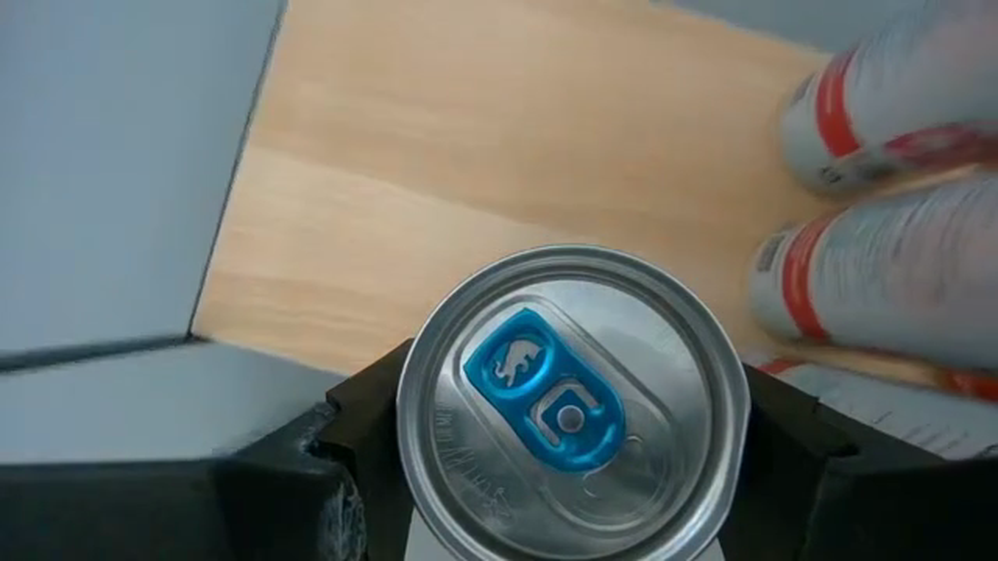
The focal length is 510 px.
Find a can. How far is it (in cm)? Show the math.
Pixel: (892, 114)
Endpoints: (880, 32), (911, 170)
Size in the image = sqrt((911 - 880)**2 + (170 - 32)**2) = 141 px
Physical size ~ 4.8 cm
Depth = focal length * physical size / size in the image = 510 * 4.8 / 141 = 17.4 cm
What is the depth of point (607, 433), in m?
0.073
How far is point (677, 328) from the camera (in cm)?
7.9
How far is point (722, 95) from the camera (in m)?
0.218
